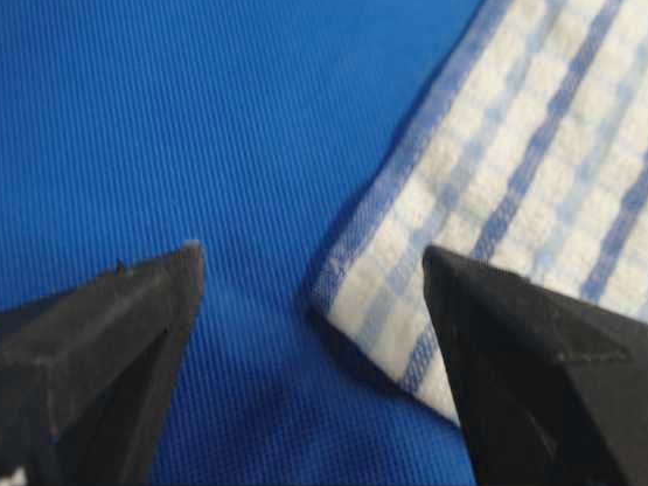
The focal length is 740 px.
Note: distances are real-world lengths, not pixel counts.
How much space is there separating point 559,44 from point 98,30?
121 mm

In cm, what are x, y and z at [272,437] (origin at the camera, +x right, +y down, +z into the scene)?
(-1.1, 4.3, 16.6)

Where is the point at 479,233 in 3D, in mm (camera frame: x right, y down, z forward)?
(38, -2, 181)

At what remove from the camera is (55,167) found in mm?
179

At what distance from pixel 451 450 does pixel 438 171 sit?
0.066 m

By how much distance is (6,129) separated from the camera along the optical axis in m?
0.182

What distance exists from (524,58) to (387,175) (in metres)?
0.051

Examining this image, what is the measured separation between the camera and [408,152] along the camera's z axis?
0.186m

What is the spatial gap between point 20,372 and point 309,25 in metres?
0.133

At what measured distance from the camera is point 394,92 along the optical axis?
0.192 m

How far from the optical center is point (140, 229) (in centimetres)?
17.7

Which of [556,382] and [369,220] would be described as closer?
[556,382]

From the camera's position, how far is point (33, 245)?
0.173 metres

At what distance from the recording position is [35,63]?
187 millimetres

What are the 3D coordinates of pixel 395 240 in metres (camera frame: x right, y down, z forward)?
(0.017, -0.001, 0.178)

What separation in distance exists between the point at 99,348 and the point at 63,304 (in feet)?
0.049

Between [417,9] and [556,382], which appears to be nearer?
[556,382]

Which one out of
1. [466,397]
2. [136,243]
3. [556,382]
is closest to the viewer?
[556,382]

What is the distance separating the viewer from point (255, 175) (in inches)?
7.20

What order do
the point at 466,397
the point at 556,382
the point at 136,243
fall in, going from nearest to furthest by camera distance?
the point at 556,382, the point at 466,397, the point at 136,243

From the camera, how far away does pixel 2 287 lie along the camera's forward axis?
0.170 meters

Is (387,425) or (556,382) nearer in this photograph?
(556,382)

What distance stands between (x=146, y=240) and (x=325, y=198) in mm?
44
